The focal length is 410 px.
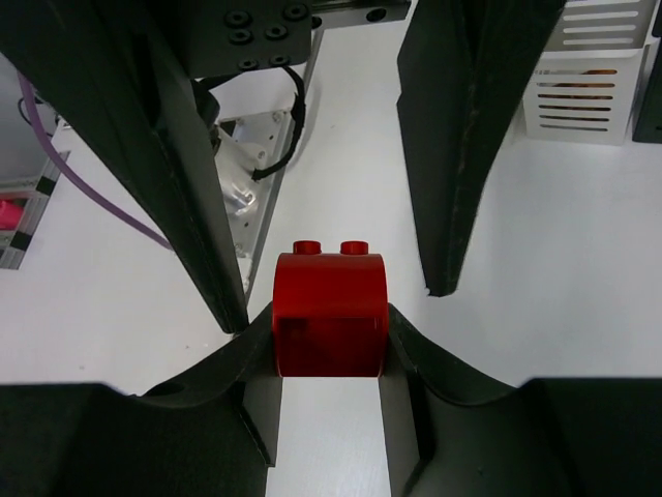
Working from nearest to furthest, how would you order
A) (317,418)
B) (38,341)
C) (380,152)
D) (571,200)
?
(571,200), (317,418), (380,152), (38,341)

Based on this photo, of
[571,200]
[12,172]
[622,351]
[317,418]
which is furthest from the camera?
[12,172]

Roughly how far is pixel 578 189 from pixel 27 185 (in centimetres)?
88.3

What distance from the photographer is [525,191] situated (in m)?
0.352

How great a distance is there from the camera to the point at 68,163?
0.754 m

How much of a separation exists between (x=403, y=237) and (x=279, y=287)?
0.938ft

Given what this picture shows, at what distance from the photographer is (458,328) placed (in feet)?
1.106

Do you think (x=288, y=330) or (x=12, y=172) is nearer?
(x=288, y=330)

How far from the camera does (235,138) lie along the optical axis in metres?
0.536

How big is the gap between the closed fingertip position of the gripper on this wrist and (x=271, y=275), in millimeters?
306

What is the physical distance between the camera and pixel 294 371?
12.1cm

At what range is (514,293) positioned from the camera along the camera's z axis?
1.074 feet

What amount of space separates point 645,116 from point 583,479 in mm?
354

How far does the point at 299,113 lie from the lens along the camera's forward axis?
48.6 centimetres

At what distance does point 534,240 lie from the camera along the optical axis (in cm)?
33.5

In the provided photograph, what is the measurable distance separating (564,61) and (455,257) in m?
0.240

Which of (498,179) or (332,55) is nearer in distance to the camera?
(498,179)

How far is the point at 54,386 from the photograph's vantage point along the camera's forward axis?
0.034 meters

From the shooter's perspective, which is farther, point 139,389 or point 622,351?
point 139,389

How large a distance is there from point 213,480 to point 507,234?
0.331m

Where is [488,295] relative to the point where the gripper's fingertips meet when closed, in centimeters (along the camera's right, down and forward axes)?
(12.7, 1.3, 18.7)

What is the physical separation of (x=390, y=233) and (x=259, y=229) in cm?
16.0

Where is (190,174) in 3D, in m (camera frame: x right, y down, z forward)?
(-0.032, -0.017, 0.088)

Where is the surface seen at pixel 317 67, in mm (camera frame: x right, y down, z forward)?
(-29, -246, 536)

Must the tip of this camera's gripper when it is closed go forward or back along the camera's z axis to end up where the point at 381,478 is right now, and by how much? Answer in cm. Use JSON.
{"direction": "forward", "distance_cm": 17.4}

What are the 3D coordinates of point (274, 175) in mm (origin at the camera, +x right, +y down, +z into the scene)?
(-77, -94, 488)

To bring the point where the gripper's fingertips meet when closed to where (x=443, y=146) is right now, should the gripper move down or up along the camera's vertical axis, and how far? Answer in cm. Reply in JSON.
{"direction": "up", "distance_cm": 4.6}
